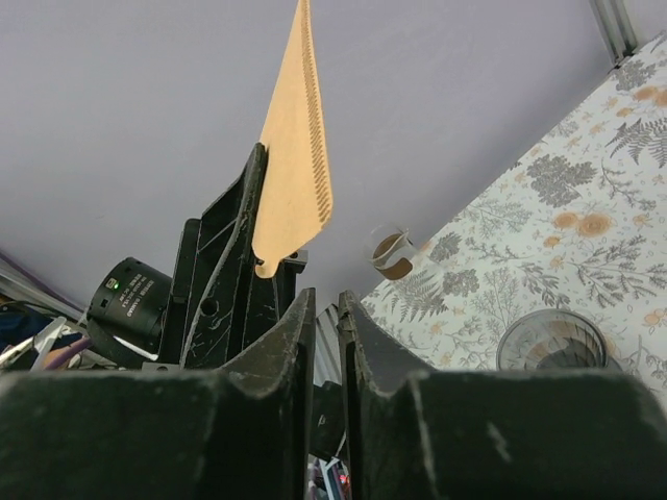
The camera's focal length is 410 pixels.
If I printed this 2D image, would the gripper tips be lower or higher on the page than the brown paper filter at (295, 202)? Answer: lower
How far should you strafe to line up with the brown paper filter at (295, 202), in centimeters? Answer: left: 0.9
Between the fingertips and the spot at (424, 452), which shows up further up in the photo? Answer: the fingertips
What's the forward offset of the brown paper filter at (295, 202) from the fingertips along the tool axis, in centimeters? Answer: 1.4
